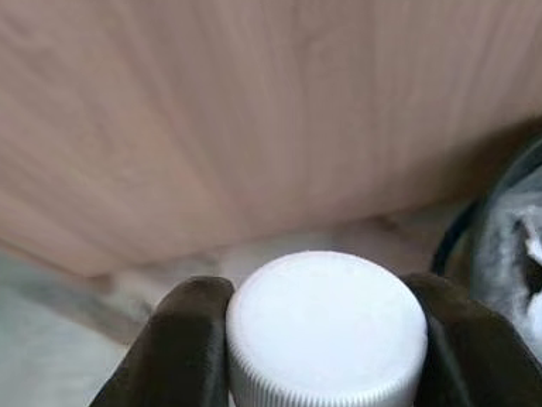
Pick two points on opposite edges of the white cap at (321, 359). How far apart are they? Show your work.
Actual span ~ 2.6 cm
Opposite edges: (230, 359), (422, 359)
Apparent span = 422 - 230 = 192 px
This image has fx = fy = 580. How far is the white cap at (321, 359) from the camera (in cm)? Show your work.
Distance from the camera = focal length * actual span / apparent span = 580 * 2.6 / 192 = 7.9 cm
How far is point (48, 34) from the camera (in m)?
0.298
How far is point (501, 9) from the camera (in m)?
0.355
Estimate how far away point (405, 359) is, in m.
0.077
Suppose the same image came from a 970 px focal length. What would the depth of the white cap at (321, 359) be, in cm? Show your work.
Distance from the camera = focal length * actual span / apparent span = 970 * 2.6 / 192 = 13.1 cm
